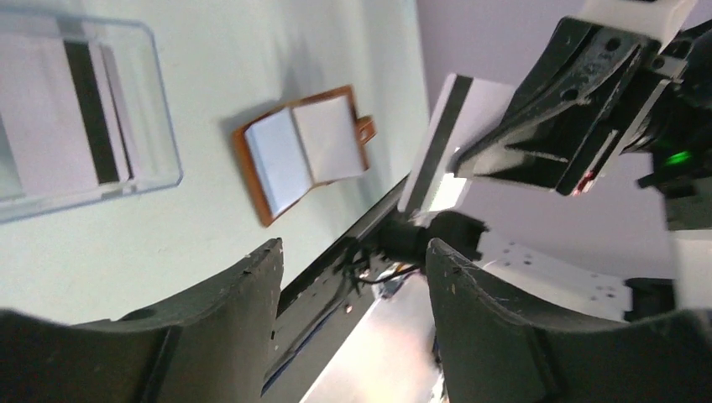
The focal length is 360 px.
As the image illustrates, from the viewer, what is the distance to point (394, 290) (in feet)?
2.038

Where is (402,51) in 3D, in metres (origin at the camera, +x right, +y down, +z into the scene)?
(0.075, -0.256, 0.614)

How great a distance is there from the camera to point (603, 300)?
1.438 ft

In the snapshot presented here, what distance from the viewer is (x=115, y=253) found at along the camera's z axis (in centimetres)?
25.4

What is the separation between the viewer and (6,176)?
0.204 metres

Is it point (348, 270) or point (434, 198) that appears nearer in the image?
point (434, 198)

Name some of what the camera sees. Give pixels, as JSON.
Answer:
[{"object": "clear plastic tray", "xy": [161, 126]}]

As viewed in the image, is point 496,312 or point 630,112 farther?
point 630,112

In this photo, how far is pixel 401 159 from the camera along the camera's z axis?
63.3 cm

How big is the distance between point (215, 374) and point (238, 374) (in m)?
0.016

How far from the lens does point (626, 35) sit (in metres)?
0.203

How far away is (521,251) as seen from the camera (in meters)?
0.482

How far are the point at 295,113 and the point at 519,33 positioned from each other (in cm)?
46.6

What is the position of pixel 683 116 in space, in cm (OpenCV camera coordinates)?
(23.9, -6.3, 26.3)

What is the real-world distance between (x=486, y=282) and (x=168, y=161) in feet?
0.876

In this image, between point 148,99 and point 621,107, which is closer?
point 621,107

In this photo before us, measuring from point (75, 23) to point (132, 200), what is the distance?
0.118m

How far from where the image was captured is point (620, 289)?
17.69 inches
